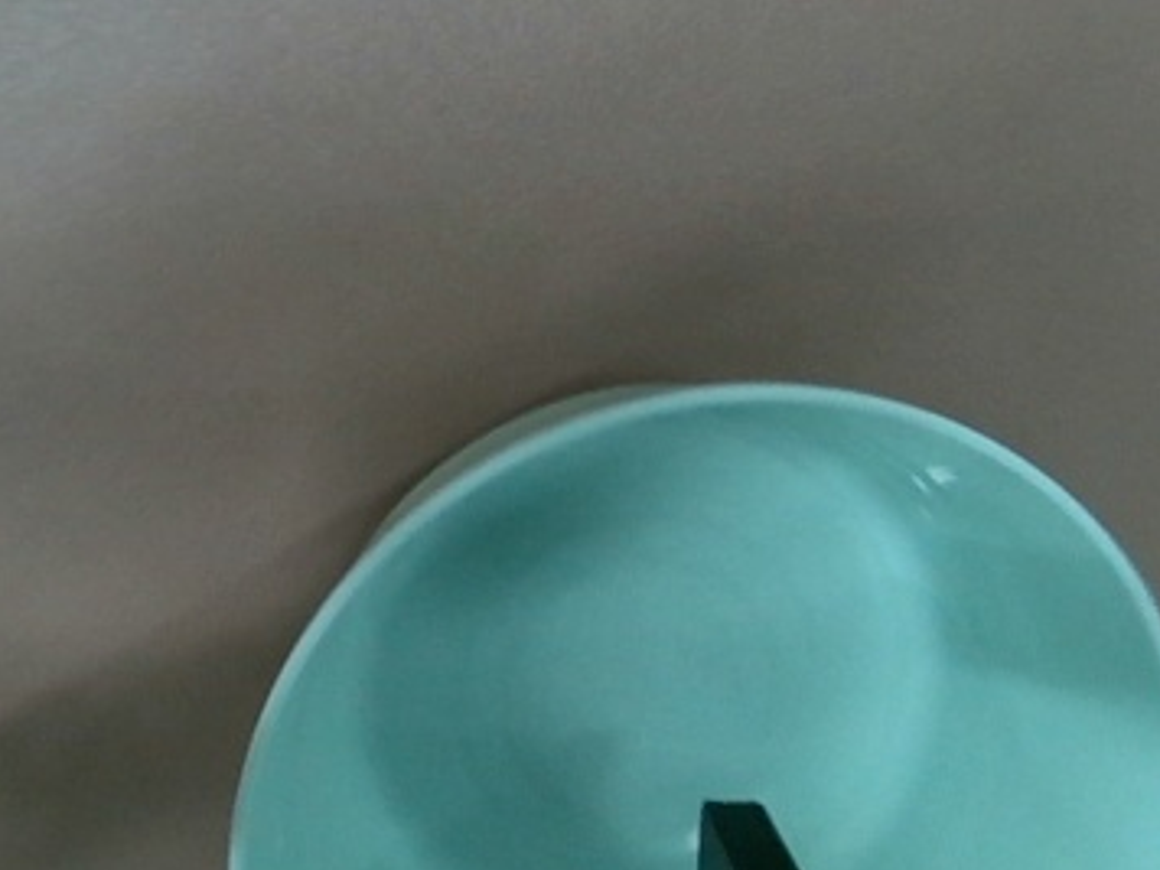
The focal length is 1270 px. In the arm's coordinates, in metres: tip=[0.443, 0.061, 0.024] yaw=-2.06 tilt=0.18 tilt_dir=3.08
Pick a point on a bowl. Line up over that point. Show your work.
Bowl: at (734, 663)
Going straight down, the gripper lands at: (339, 740)
Gap right in the image ≈ 0.061 m
Gap up in the image ≈ 0.004 m
Image right, in the arm's axes = (cos(yaw), sin(yaw)) = (cos(-2.06), sin(-2.06)) = (-0.470, -0.883)
Image up, in the arm's axes = (-sin(yaw), cos(yaw)) = (0.883, -0.470)
Move = gap right × image right + gap up × image up = 0.061 × (-0.470, -0.883) + 0.004 × (0.883, -0.470) = (-0.025, -0.056) m
Target = tip + move = (0.443, 0.061) + (-0.025, -0.056) = (0.418, 0.005) m
Distance to move = √((-0.025)² + (-0.056)²) = 0.061 m
Lined up to begin with (within 0.02 m)? 0.061 ≥ 0.02, so no
